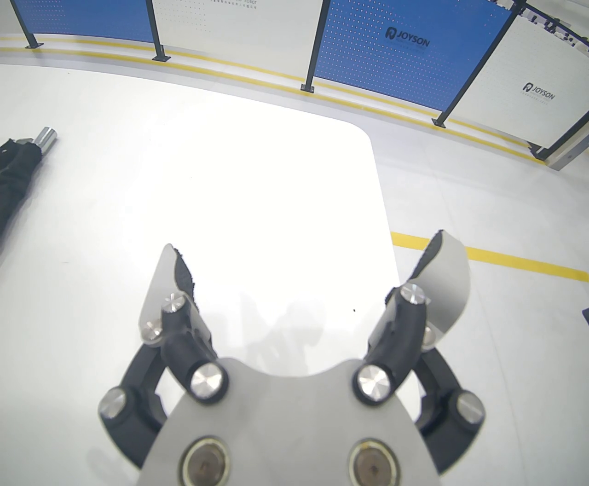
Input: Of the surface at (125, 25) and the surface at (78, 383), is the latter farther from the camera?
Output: No
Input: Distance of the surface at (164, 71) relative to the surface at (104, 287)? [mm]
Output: 2544 mm
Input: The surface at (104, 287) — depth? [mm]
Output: 193 mm
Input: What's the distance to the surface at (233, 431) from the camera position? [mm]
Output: 49 mm
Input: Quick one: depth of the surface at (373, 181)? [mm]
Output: 339 mm
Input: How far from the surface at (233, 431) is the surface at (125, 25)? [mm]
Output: 3102 mm
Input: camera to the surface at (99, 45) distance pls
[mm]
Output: 2004 mm
